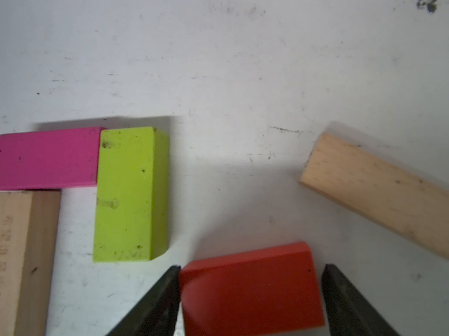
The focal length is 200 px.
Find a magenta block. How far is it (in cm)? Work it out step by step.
Location: (46, 157)
Endpoints: (45, 131), (50, 189)
Apparent size = sqrt((50 - 45)^2 + (189 - 131)^2) = 58 px
Actual size ≈ 2.9 cm
Distance = focal length * actual size / apparent size = 200 * 2.9 / 58 = 10.0 cm
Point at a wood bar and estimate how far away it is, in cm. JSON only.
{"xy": [15, 264], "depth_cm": 9.7}
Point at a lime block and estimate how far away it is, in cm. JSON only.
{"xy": [130, 193], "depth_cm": 9.7}
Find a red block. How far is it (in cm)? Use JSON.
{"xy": [250, 294], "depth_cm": 8.1}
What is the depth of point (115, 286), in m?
0.105
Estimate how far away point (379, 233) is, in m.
0.099
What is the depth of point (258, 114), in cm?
11.0
